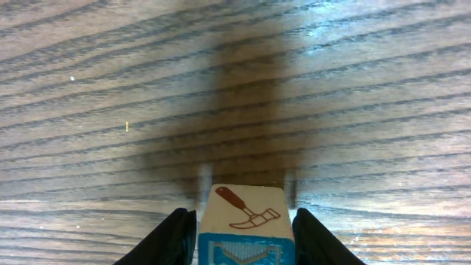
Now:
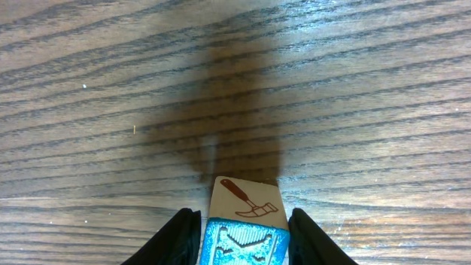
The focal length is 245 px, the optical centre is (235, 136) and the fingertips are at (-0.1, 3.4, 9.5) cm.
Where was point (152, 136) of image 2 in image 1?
[146, 134]
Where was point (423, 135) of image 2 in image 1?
[458, 132]
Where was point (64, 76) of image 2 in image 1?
[50, 68]
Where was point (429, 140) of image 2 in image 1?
[465, 138]
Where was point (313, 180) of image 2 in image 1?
[326, 183]
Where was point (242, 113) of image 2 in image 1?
[245, 107]
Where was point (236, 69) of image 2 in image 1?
[238, 57]
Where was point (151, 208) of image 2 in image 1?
[147, 213]
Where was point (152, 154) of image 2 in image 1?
[146, 154]
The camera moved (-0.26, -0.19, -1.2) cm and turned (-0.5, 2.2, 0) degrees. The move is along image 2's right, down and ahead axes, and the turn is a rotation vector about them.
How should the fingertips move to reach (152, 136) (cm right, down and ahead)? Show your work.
In image 1: (146, 134)
Lens distortion: small
Without the rotation = (146, 134) rotated by (0.5, -2.2, 0) degrees = (135, 132)
Shift in x = 135 - 152 = -17 px
Pixels from centre = 135 - 235 = -100 px
Depth = (focal length * move right - pixels from centre * move ahead) / shift = (245 * (-0.26) - (-100) * (-1.2)) / (-17) = (-63.7 - 120) / (-17) = -183.7 / (-17) = 10.8 cm
Right of the camera = (x - centre x) * depth / focal length = (152 - 235) * 10.8 / 245 = -3.7 cm
Down from the camera = (y - centre y) * depth / focal length = (136 - 136) * 10.8 / 245 = 0.0 cm
From the fingertips = (right, down, depth) - fingertips = (-3.7, 0.0, 10.8) - (-0.1, 3.4, 9.5) = (-3.6, -3.4, 1.3) cm
Would closing now pinch that exact spot? no
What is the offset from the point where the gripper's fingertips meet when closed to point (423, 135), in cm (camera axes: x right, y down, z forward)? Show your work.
In image 1: (458, 132)
Lens distortion: small
Without the rotation = (458, 132) rotated by (0.5, -2.2, 0) degrees = (441, 130)
Shift in x = 441 - 423 = 18 px
Pixels from centre = 441 - 235 = 206 px
Depth = (focal length * move right - pixels from centre * move ahead) / shift = (245 * (-0.26) - 206 * (-1.2)) / 18 = (-63.7 - (-247.2)) / 18 = 183.5 / 18 = 10.2 cm
Right of the camera = (x - centre x) * depth / focal length = (423 - 235) * 10.2 / 245 = 7.8 cm
Down from the camera = (y - centre y) * depth / focal length = (135 - 136) * 10.2 / 245 = 0.0 cm
From the fingertips = (right, down, depth) - fingertips = (7.8, 0.0, 10.2) - (-0.1, 3.4, 9.5) = (7.9, -3.4, 0.7) cm
Would closing now pinch that exact spot? no
